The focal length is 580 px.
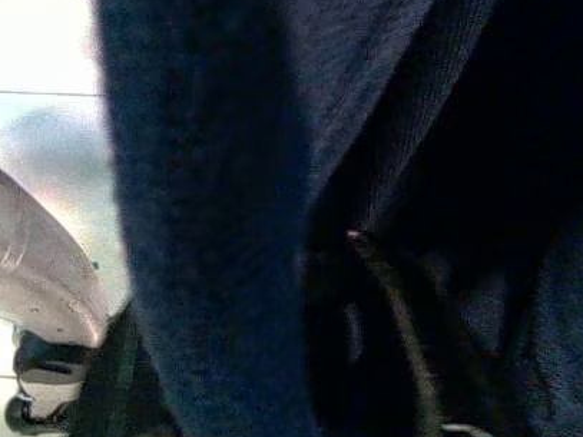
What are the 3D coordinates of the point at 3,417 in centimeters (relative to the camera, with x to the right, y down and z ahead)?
(-40.3, 27.9, 79.1)

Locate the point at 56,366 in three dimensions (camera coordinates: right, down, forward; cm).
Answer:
(-21.9, 13.7, 52.8)

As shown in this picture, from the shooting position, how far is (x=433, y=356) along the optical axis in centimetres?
7.8

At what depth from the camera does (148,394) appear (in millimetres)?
70

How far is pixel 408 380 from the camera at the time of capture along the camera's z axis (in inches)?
3.06

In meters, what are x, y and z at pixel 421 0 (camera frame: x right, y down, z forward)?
(0.015, -0.025, 0.066)

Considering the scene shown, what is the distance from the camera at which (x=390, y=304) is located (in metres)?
0.085

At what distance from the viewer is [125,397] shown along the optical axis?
7.0 centimetres

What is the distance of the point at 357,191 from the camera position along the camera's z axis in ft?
0.325

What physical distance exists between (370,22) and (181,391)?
0.148 feet

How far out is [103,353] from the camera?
76 millimetres

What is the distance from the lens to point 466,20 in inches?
3.14

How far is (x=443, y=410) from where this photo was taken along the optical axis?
72mm
